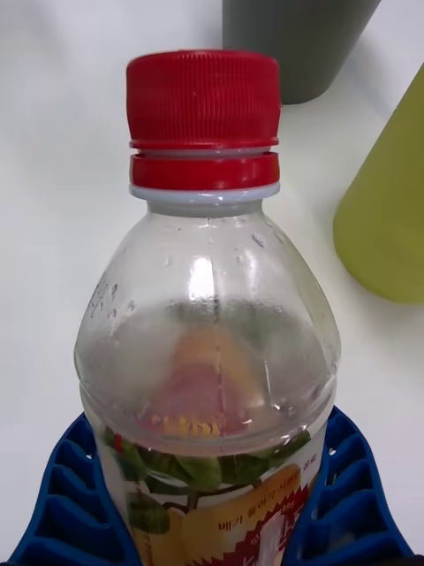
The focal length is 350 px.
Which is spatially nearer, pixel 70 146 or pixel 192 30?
pixel 70 146

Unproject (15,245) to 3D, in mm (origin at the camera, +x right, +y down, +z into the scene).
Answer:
(-203, -42, 363)

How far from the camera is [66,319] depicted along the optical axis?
0.345m

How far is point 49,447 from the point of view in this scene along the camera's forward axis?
308 millimetres

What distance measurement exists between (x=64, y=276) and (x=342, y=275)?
0.973 feet

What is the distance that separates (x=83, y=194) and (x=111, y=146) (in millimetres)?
70

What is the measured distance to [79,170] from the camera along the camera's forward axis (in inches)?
15.57

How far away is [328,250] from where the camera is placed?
38.9 cm

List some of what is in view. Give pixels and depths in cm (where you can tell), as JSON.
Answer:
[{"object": "plastic bottle", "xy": [208, 355]}, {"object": "gray bin", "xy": [292, 34], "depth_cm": 35.0}]

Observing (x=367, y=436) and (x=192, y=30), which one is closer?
(x=367, y=436)

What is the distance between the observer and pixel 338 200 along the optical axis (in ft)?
1.335

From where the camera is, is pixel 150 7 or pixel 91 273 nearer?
pixel 91 273

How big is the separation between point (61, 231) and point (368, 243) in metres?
0.315

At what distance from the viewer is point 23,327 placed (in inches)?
13.35

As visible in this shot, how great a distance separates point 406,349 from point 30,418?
379 millimetres

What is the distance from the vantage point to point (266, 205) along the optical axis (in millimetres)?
400

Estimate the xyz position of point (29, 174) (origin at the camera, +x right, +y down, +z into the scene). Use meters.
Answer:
(-0.202, -0.125, 0.389)

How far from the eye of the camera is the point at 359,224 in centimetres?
33.5
